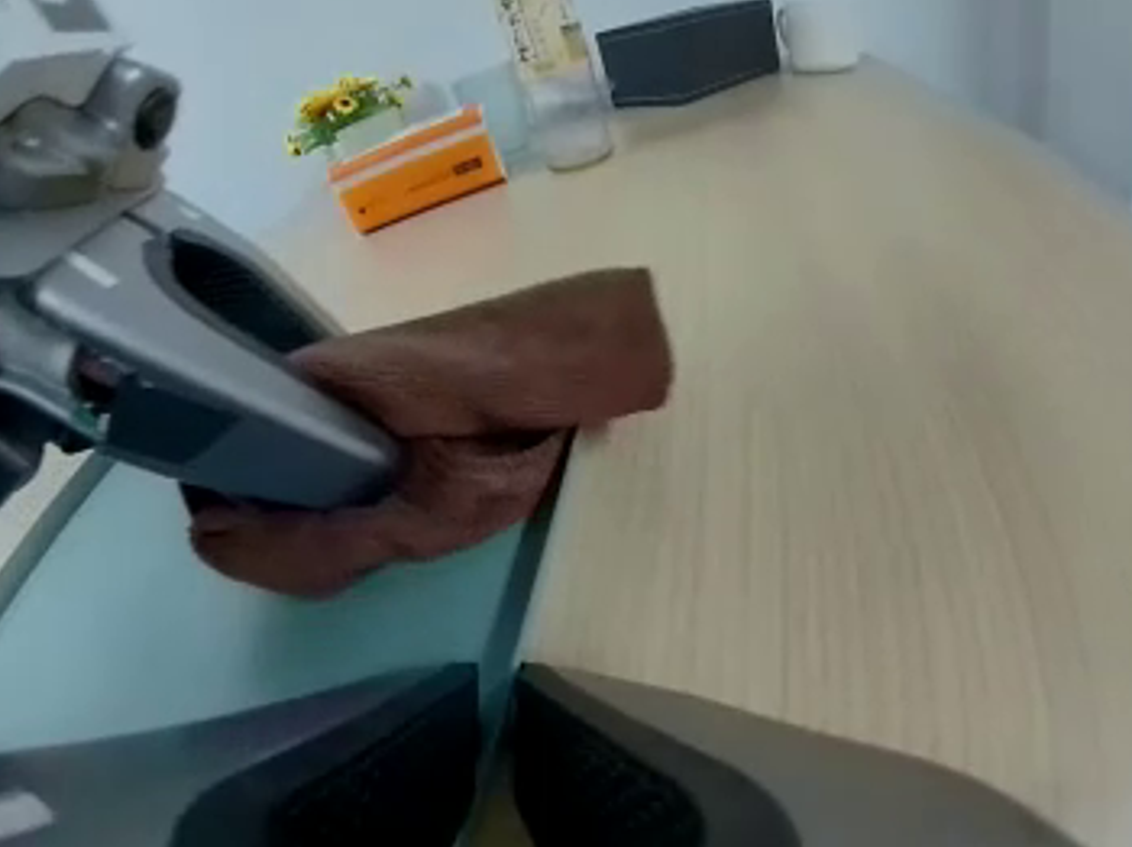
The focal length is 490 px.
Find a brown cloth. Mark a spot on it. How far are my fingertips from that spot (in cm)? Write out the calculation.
Where the fingertips would meet: at (477, 661), depth ≈ 10.7 cm
Brown cloth: at (483, 389), depth ≈ 12.7 cm
Ahead = object depth - fingertip depth = 12.7 - 10.7 = 2.0 cm
Right of the fingertips ≈ 0.1 cm
Down from the fingertips ≈ -6.4 cm
Total distance = √(ahead² + right² + down²) = √(2.0² + 0.1² + (-6.4)²) = 6.7 cm
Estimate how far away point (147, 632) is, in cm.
16.5
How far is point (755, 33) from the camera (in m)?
0.480
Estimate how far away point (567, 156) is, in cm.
39.8
